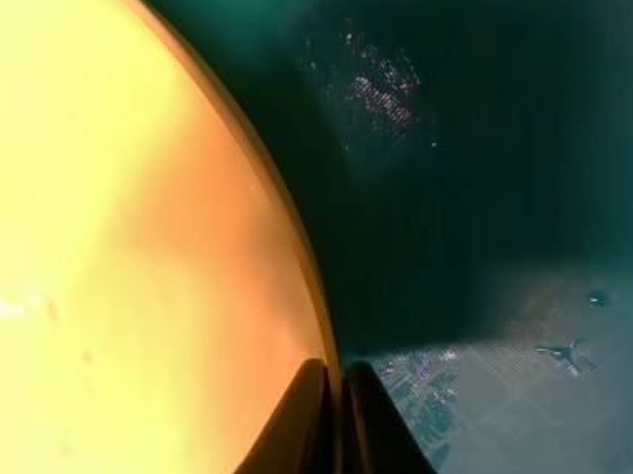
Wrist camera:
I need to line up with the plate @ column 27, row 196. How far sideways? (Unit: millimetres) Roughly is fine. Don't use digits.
Sixty-six millimetres left

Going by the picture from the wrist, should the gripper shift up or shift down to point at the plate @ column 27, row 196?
Up

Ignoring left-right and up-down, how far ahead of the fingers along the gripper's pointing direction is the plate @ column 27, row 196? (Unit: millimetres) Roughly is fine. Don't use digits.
Thirty-one millimetres

